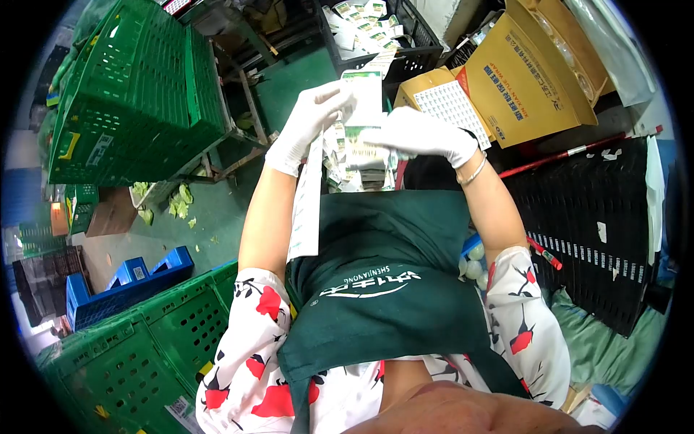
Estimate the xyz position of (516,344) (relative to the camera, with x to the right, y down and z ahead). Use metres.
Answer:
(0.184, 0.137, 0.151)

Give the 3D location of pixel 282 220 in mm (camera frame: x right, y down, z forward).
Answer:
(-92, 7, 335)

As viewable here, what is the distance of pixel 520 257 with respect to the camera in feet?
0.839

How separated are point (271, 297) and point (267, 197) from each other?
14.3cm

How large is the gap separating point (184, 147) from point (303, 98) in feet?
1.889

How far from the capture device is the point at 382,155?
31.4 cm

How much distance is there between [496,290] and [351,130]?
0.311 m

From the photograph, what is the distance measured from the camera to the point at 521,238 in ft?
0.886

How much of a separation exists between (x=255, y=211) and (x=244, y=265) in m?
0.091

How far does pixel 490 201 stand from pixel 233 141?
1.305 meters

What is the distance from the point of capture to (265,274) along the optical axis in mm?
324

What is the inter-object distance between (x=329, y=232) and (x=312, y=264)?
89 mm

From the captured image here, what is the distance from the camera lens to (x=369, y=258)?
0.417 meters

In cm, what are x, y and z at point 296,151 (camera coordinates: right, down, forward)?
(-6.6, -9.1, 30.6)

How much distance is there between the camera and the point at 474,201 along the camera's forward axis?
297mm

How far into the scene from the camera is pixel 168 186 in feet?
3.820

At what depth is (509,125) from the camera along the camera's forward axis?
0.536m

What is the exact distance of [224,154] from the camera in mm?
1179
